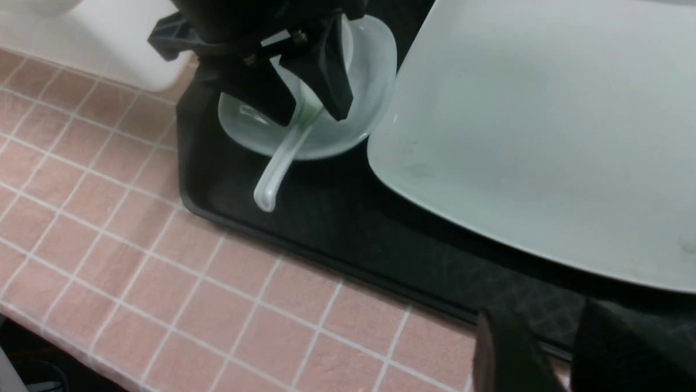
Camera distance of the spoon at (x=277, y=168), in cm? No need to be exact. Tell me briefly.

Looking through the camera, the spoon at (x=277, y=168) is about 35 cm away.

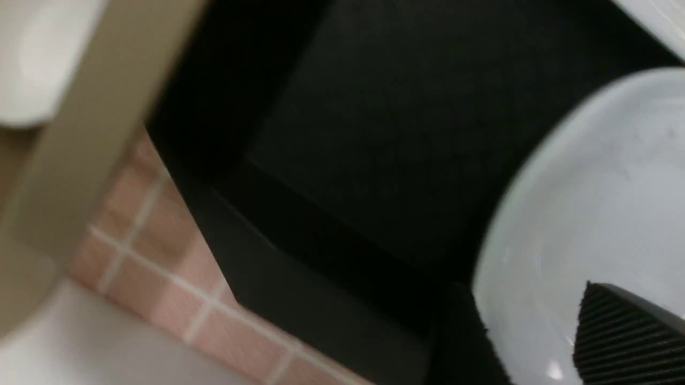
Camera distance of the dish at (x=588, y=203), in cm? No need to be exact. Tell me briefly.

Looking through the camera, the dish at (x=588, y=203) is about 18 cm away.

